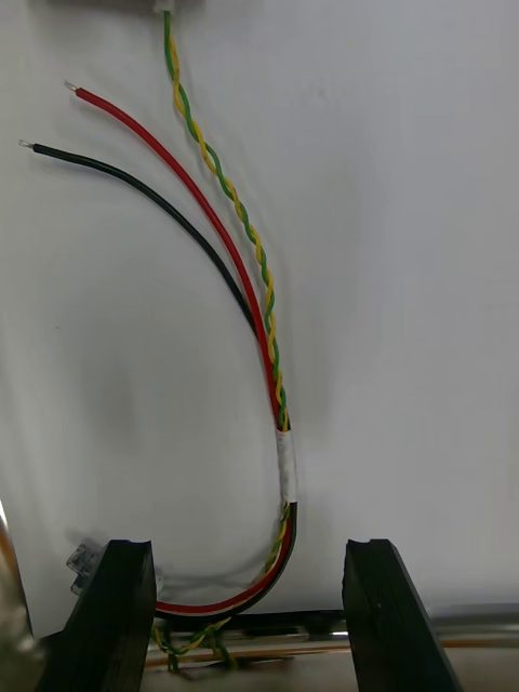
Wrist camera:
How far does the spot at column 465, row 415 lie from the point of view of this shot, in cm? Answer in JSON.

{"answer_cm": 12.5}

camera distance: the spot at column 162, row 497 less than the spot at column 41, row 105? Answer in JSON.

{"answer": false}

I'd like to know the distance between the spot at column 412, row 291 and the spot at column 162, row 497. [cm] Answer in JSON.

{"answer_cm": 9.6}

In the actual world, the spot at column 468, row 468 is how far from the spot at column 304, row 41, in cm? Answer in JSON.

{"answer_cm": 12.5}

